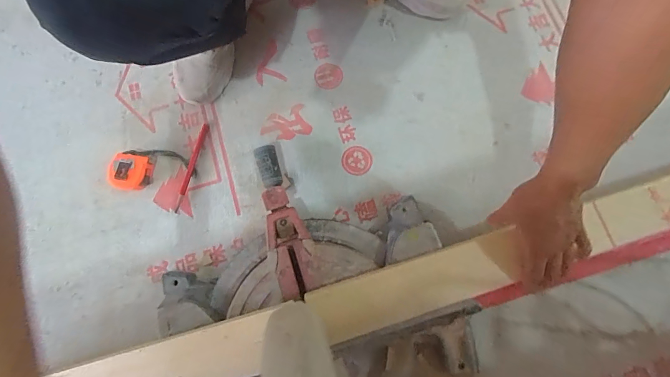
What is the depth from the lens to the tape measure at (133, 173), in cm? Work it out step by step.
Opposite edges: (107, 171), (153, 171)
Actual size across the line of sight ~ 8.1 cm
Apparent size = 153 - 107 = 46 px
Focal length ~ 350 px
Depth = focal length * actual size / apparent size = 350 * 8.1 / 46 = 61.6 cm
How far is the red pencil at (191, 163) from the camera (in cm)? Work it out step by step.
Opposite edges: (205, 122), (176, 213)
Actual size across the line of sight ~ 17.0 cm
Apparent size = sqrt((205 - 176)**2 + (213 - 122)**2) = 96 px
Depth = focal length * actual size / apparent size = 350 * 17.0 / 96 = 62.0 cm
